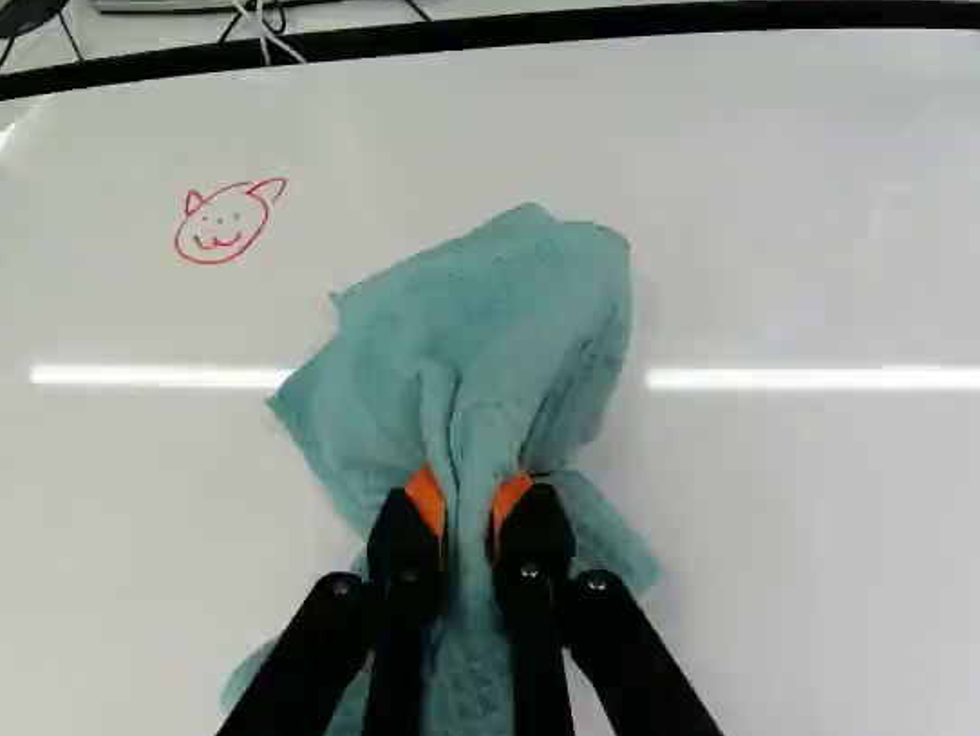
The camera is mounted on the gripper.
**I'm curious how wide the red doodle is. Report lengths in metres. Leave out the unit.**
0.064

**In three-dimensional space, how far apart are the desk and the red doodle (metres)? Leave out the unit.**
0.374

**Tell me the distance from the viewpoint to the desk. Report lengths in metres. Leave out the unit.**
0.187

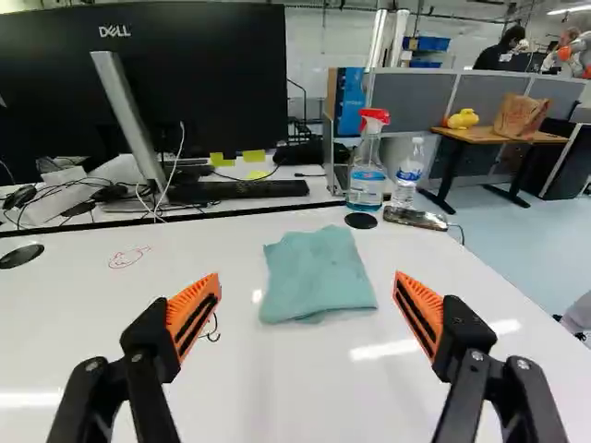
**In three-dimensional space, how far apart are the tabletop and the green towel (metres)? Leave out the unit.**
0.193

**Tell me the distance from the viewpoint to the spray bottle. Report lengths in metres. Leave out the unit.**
0.592

